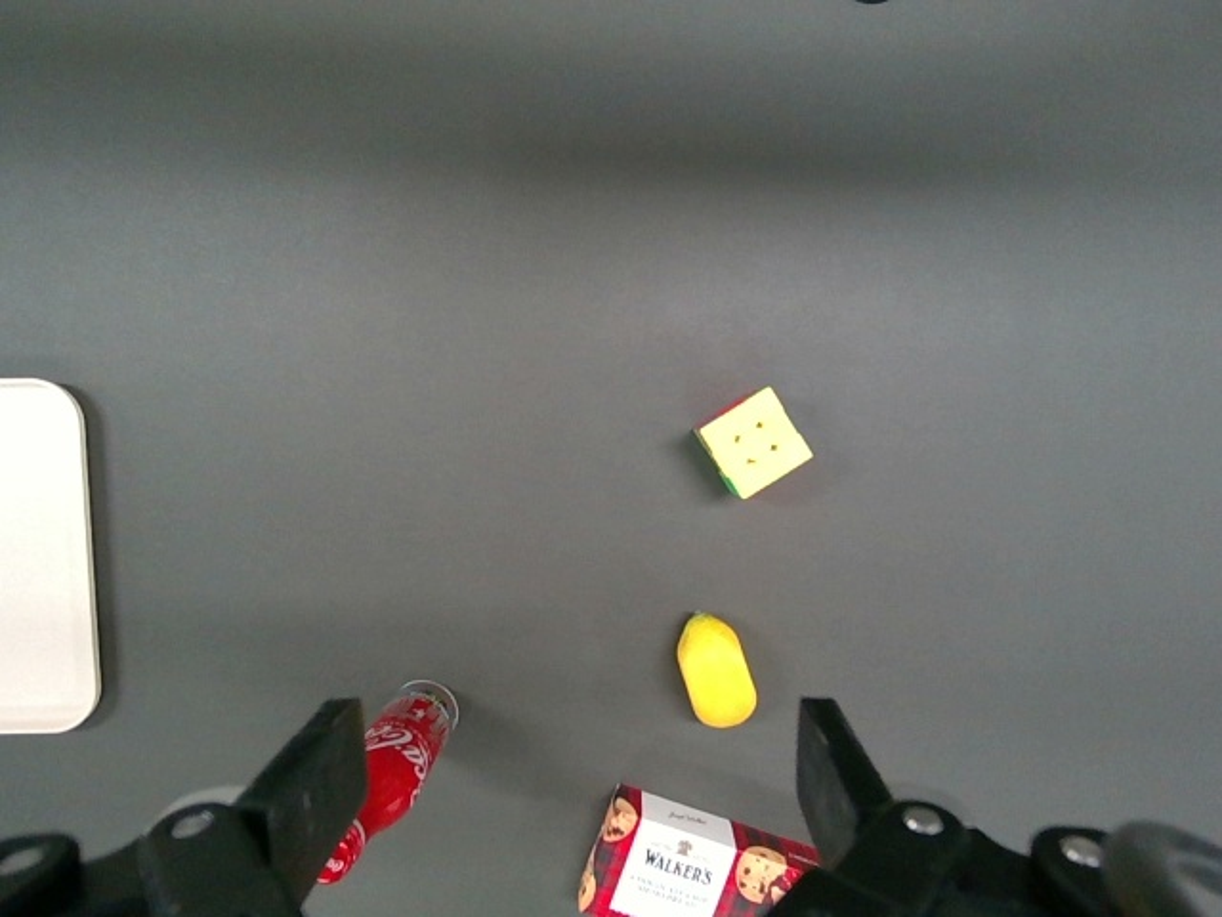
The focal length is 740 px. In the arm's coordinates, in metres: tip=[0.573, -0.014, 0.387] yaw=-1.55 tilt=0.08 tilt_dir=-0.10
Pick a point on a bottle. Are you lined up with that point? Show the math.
Bottle: pixel (405, 740)
Spot straight below the gripper: (605, 502)
Offset right in the picture ≈ -0.131 m
Offset up in the picture ≈ -0.142 m
Picture right, in the arm's axes = (cos(yaw), sin(yaw)) = (cos(-1.55), sin(-1.55)) = (0.021, -1.000)
Picture up, in the arm's axes = (-sin(yaw), cos(yaw)) = (1.000, 0.021)
Move = offset right × picture right + offset up × picture up = -0.131 × (0.021, -1.000) + (-0.142) × (1.000, 0.021) = (-0.145, 0.128) m
Goal = tip + move = (0.573, -0.014) + (-0.145, 0.128) = (0.428, 0.114) m
Distance to move = √((-0.145)² + 0.128²) = 0.193 m
Lined up (within 0.02 m)? 0.193 ≥ 0.02, so no
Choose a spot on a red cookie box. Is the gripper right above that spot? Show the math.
Red cookie box: pixel (669, 858)
Spot straight below the gripper: (605, 502)
Offset right in the picture ≈ 0.042 m
Offset up in the picture ≈ -0.257 m
Picture right, in the arm's axes = (cos(yaw), sin(yaw)) = (cos(-1.55), sin(-1.55)) = (0.021, -1.000)
Picture up, in the arm's axes = (-sin(yaw), cos(yaw)) = (1.000, 0.021)
Move = offset right × picture right + offset up × picture up = 0.042 × (0.021, -1.000) + (-0.257) × (1.000, 0.021) = (-0.256, -0.047) m
Goal = tip + move = (0.573, -0.014) + (-0.256, -0.047) = (0.317, -0.061) m
Distance to move = √((-0.256)² + (-0.047)²) = 0.260 m
Lined up (within 0.02 m)? 0.260 ≥ 0.02, so no
